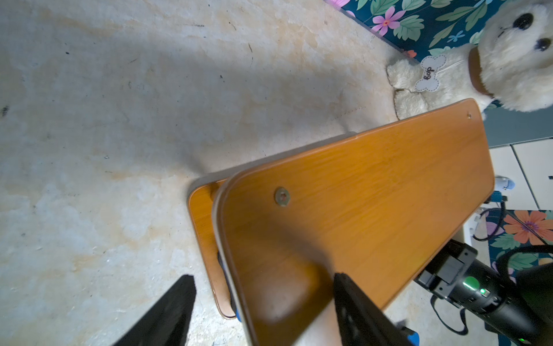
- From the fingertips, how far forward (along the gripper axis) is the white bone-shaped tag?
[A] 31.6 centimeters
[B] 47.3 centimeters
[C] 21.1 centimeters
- [A] 31.6 centimeters
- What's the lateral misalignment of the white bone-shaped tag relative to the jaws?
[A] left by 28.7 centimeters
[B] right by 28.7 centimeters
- [B] right by 28.7 centimeters
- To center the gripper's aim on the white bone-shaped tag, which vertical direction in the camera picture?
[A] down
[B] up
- [B] up
